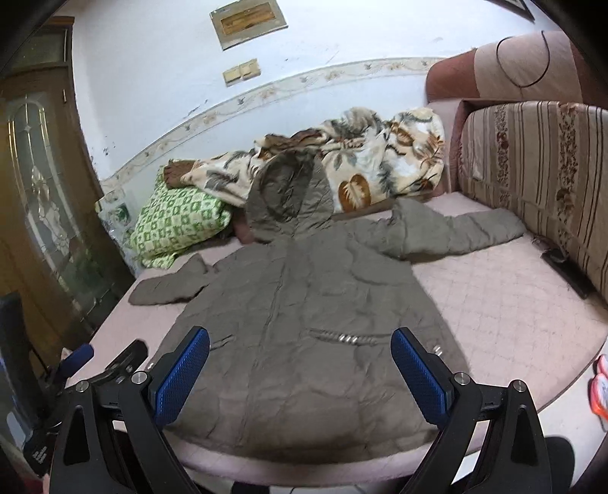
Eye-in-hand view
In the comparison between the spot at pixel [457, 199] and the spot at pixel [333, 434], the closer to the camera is the spot at pixel [333, 434].
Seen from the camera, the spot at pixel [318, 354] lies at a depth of 11.9 in.
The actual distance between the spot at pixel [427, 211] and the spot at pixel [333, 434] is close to 19.8 in.
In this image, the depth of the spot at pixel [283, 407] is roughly 9.5 in.
